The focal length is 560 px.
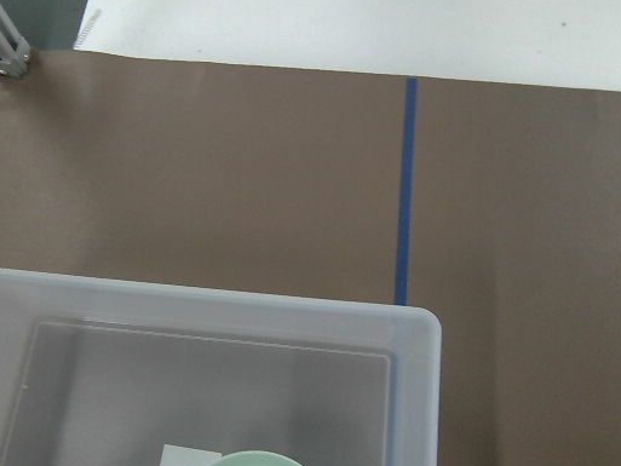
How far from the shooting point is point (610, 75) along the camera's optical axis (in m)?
0.56

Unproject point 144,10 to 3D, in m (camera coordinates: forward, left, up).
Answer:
(0.581, 0.171, 0.230)

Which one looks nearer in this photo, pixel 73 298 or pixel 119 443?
pixel 73 298

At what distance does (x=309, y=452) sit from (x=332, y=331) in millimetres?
99

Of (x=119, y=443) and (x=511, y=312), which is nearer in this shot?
(x=119, y=443)

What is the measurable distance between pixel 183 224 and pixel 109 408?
16.3 centimetres

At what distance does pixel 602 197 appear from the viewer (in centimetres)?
50.4

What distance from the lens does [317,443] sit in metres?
0.42

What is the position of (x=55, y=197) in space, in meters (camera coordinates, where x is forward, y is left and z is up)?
(0.494, 0.228, 0.031)

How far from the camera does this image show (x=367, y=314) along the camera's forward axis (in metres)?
0.35

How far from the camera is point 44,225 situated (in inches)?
19.06

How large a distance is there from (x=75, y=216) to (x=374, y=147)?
0.27 meters

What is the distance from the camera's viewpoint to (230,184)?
19.75 inches

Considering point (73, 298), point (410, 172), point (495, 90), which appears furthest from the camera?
point (495, 90)

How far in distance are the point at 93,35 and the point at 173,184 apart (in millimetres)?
197

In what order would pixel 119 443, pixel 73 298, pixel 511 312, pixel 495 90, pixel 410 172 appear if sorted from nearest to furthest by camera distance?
pixel 73 298 < pixel 119 443 < pixel 511 312 < pixel 410 172 < pixel 495 90

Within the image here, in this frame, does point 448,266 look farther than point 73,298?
Yes

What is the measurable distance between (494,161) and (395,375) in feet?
0.70

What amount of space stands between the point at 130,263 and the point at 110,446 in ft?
0.48

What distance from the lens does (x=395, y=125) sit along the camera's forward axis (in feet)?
1.73

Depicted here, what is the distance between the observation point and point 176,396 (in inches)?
17.11

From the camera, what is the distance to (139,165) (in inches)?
19.97

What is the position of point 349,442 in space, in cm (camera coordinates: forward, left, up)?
(42.6, -2.9, -16.0)
